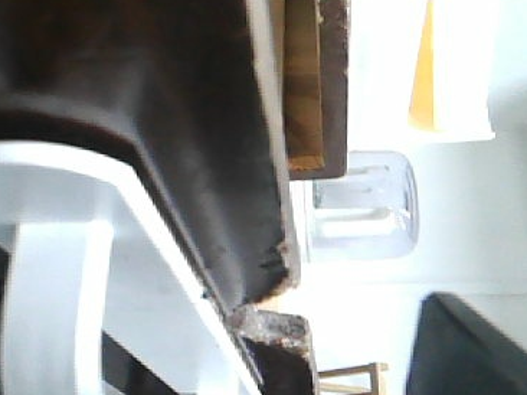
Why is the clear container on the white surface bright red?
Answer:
It isn't red; it's clear and colourless.
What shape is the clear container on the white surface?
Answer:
It is roughly rectangular with rounded corners.
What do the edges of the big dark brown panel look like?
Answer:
They look chipped and worn, with paler material showing through.
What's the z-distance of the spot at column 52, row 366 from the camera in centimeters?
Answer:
The spot at column 52, row 366 sits about 10.7 cm away.
